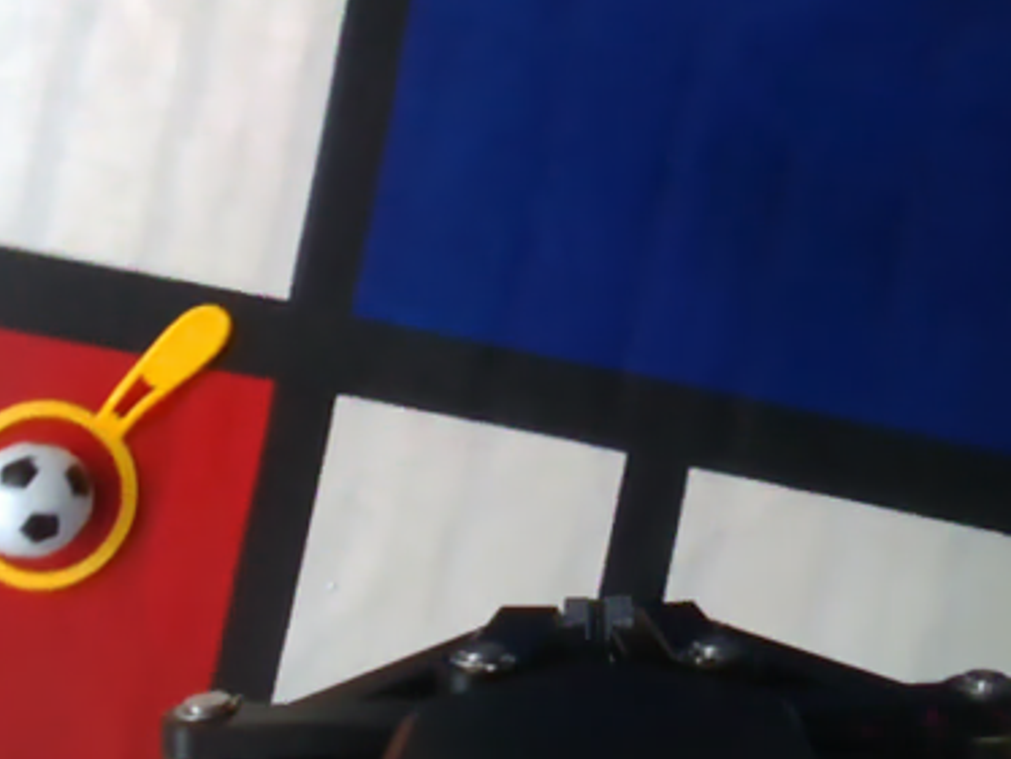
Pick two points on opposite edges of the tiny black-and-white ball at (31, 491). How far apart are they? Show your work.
Actual size ≈ 3.5 cm
Edge pixels: (31, 443), (31, 557)
Apparent size = 557 - 443 = 114 px
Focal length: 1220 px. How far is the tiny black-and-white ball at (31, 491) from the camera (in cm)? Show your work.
Distance from the camera = focal length × actual size / apparent size = 1220 × 3.5 / 114 = 37.5 cm
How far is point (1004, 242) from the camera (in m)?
0.404
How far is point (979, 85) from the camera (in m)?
0.406
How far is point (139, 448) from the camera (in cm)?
40.1
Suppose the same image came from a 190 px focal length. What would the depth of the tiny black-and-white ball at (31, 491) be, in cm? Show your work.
Distance from the camera = focal length × actual size / apparent size = 190 × 3.5 / 114 = 5.8 cm
